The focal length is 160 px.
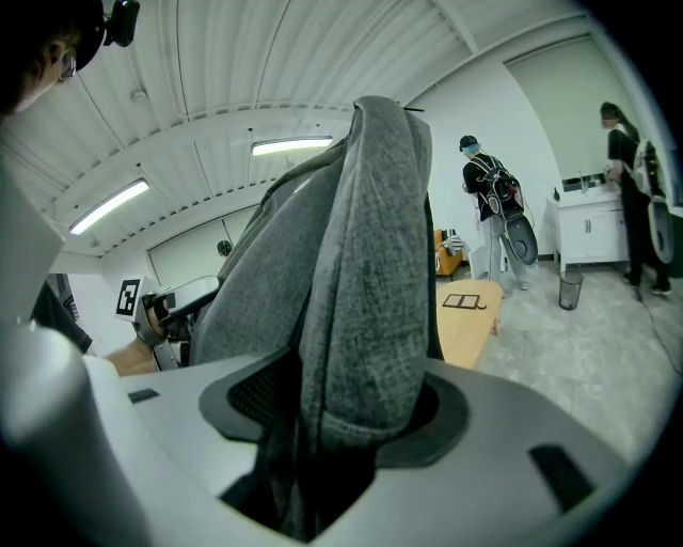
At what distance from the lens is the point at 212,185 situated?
1.982 metres

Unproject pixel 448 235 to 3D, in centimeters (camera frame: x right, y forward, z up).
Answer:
(161.9, 209.8, 56.3)

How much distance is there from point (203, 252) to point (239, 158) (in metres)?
1.814

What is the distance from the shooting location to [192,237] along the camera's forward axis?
234.8 centimetres

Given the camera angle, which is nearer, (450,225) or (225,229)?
(450,225)

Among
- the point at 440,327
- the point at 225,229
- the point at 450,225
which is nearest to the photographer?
the point at 440,327

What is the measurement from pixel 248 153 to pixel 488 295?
116.62 inches

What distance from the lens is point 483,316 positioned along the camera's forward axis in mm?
671

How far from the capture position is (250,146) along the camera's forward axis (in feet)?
5.350

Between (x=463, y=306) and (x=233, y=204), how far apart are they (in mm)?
3539

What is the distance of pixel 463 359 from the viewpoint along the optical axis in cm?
53.6

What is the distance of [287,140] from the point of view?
4.811 ft

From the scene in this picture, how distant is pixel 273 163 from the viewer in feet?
7.458

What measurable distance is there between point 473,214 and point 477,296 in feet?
5.282

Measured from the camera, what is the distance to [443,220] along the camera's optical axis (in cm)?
213.4

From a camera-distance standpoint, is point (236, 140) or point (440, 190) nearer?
point (236, 140)

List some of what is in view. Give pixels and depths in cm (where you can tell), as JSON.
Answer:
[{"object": "fabric", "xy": [358, 310]}, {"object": "table", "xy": [465, 321], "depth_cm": 71.9}]

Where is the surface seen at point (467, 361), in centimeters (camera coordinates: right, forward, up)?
(53.1, 51.4, -36.4)
